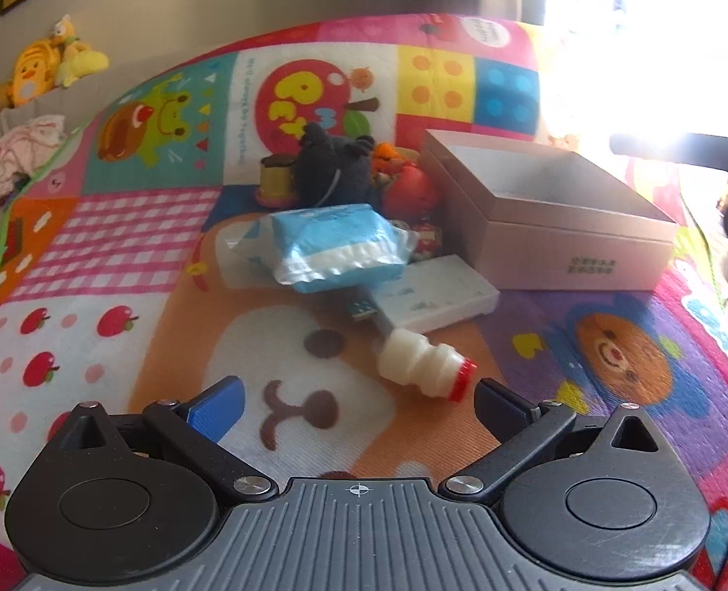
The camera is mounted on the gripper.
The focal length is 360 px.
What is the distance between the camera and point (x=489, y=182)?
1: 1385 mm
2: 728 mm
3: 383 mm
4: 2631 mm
3: 383 mm
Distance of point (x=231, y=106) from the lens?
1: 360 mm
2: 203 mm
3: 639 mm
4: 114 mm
1: 360 mm
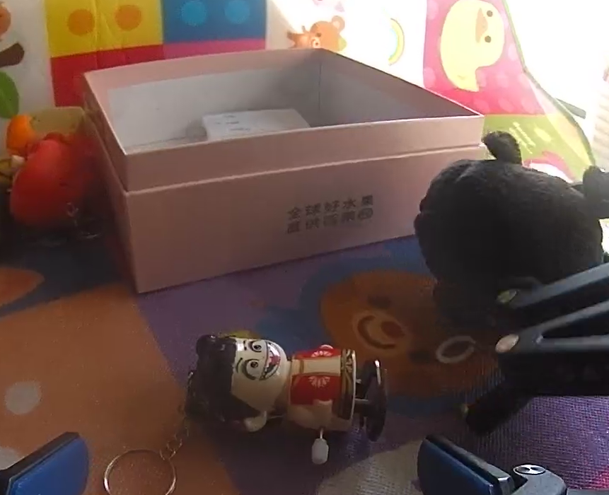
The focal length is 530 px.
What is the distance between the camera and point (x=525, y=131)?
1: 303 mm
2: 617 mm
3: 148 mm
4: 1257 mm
2: 617 mm
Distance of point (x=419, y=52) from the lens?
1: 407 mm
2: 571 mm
2: 571 mm
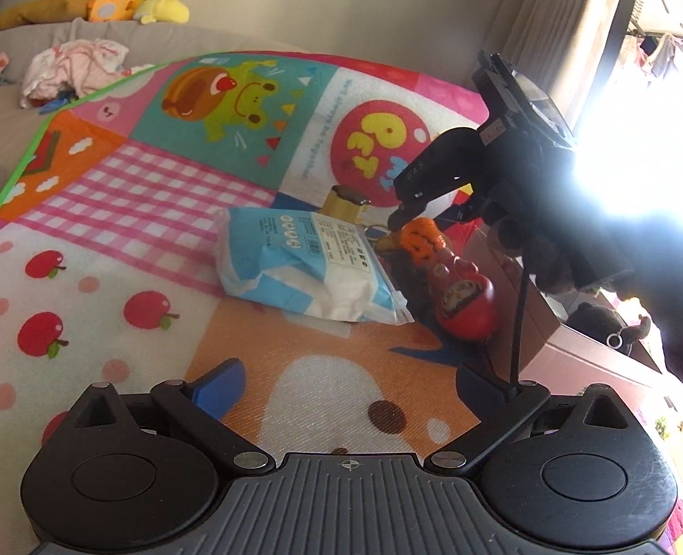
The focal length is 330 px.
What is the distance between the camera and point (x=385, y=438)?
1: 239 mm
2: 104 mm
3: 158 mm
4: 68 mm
3: 158 mm
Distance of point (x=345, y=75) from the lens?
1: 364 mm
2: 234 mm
1: 364 mm
